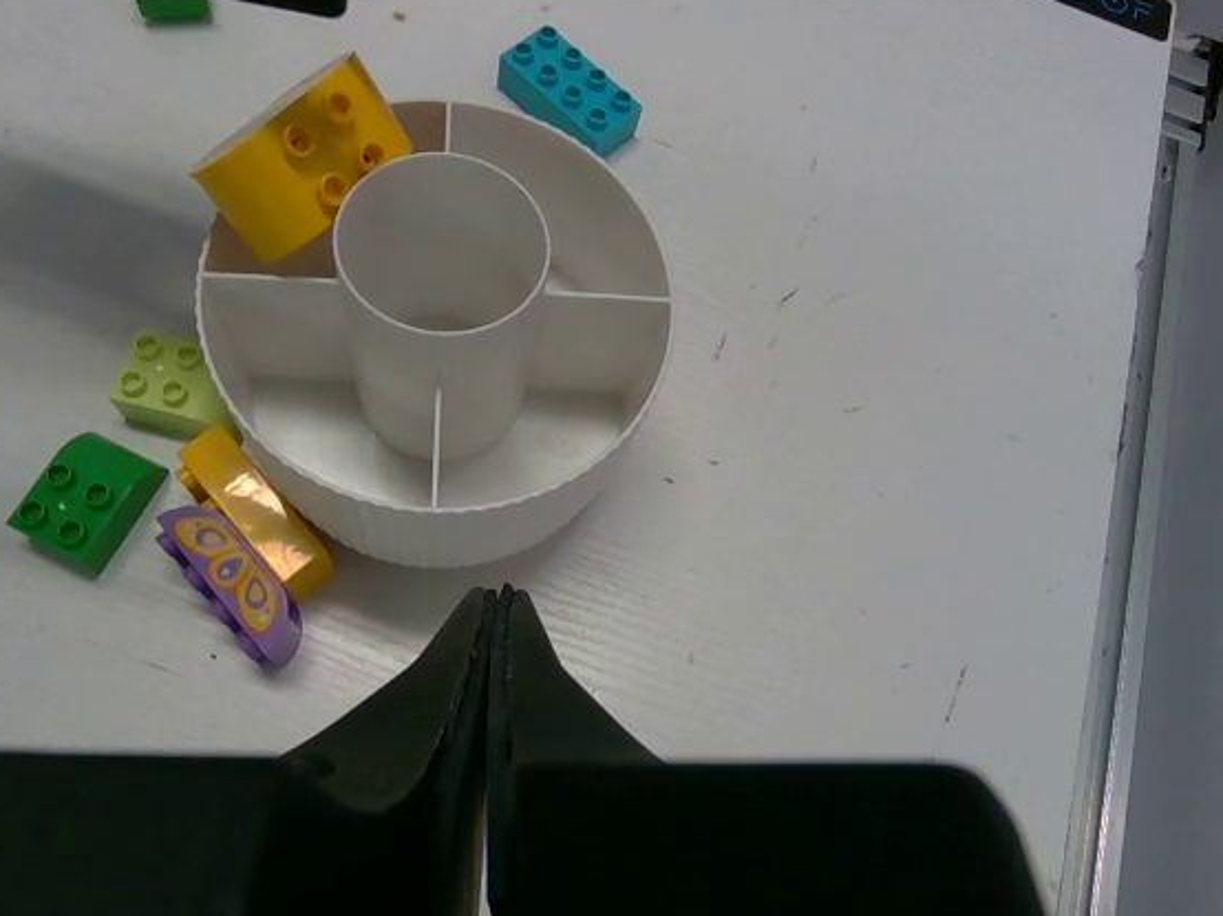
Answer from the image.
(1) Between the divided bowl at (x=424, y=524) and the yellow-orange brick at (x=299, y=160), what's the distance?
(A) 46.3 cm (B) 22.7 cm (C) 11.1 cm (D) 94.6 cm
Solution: (C)
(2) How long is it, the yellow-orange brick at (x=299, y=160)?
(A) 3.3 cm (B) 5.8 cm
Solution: (B)
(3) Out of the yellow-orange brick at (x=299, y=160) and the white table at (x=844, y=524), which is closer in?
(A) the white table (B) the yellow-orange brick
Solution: (B)
